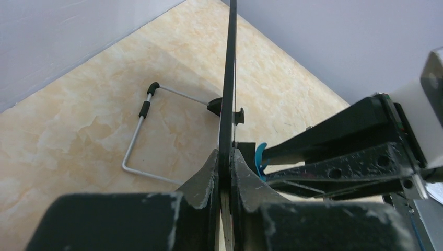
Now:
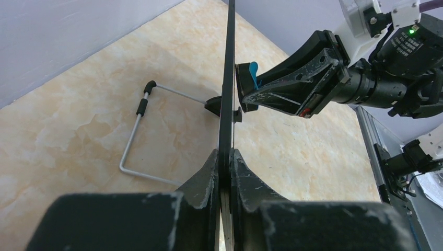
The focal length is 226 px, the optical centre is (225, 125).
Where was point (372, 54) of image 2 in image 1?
moved
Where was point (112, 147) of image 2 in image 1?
[113, 148]
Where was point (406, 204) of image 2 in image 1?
[408, 202]
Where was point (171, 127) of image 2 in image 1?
[171, 128]
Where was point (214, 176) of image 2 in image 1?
on the gripper
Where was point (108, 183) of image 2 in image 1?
[109, 184]
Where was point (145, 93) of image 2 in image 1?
[148, 94]
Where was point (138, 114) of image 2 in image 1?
[141, 116]
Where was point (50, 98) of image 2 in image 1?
[52, 100]
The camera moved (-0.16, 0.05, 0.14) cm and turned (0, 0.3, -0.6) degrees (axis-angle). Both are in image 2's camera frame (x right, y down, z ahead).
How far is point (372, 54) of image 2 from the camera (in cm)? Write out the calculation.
Same point in image 1: it moved, so can't triangulate
Depth by eye ≈ 28.7 cm
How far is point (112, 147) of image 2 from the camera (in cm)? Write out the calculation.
Same point in image 1: (113, 148)
Lens distortion: small
Corrected for the turn = (113, 148) rotated by (0, -0.3, 0.6) degrees = (111, 147)
Disparity in x = 111 - 112 = -1 px, too small to triangulate
Depth by eye ≈ 26.8 cm
